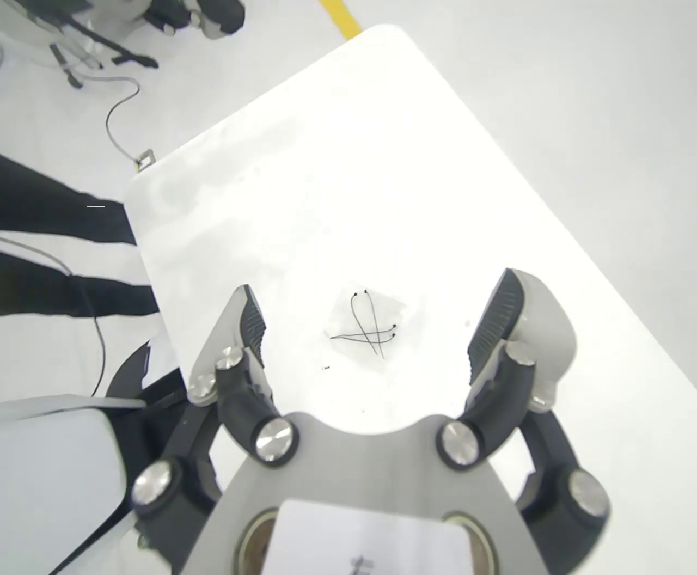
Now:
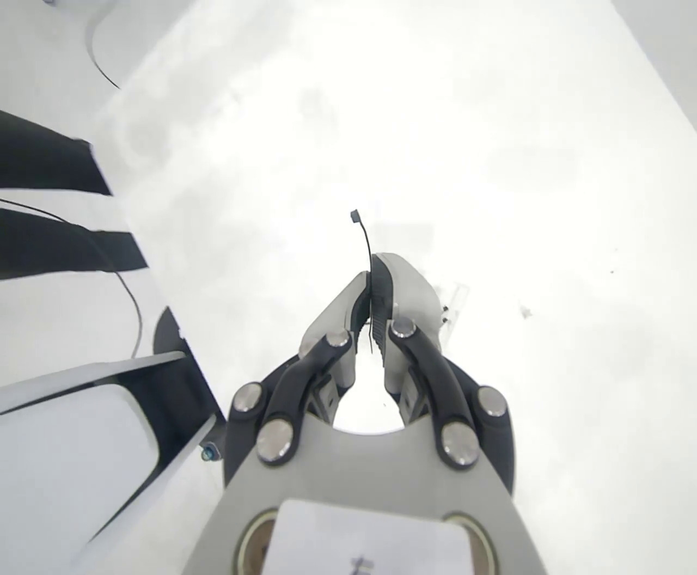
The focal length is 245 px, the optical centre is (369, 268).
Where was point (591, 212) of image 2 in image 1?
[496, 249]
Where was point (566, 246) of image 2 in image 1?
[485, 272]
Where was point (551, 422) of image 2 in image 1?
hidden
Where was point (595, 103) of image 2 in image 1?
[489, 187]
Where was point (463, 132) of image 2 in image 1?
[414, 198]
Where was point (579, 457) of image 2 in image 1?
[517, 437]
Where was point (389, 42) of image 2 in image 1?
[365, 146]
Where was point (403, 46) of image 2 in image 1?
[374, 149]
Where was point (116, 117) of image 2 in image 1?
[152, 178]
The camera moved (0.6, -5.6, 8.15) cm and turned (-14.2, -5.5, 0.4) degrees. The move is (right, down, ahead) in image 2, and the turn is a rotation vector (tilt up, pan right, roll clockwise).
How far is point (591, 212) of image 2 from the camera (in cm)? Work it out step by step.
In image 1: (496, 249)
Lens distortion: small
Without the rotation = (496, 249) rotated by (14.2, 5.5, -0.4) degrees = (535, 181)
Shift in x = 535 - 591 = -56 px
Pixels from centre = 535 - 369 = 166 px
Depth = (focal length · move right - pixels from centre · move ahead) / shift = (245 · 0.6 - 166 · 8.15) / (-56) = (147 - 1352.9) / (-56) = -1205.9 / (-56) = 21.5 cm
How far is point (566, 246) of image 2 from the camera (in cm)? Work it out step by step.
In image 1: (485, 272)
Lens distortion: small
Without the rotation = (485, 272) rotated by (14.2, 5.5, -0.4) degrees = (519, 208)
Shift in x = 519 - 566 = -47 px
Pixels from centre = 519 - 369 = 150 px
Depth = (focal length · move right - pixels from centre · move ahead) / shift = (245 · 0.6 - 150 · 8.15) / (-47) = (147 - 1222.5) / (-47) = -1075.5 / (-47) = 22.9 cm
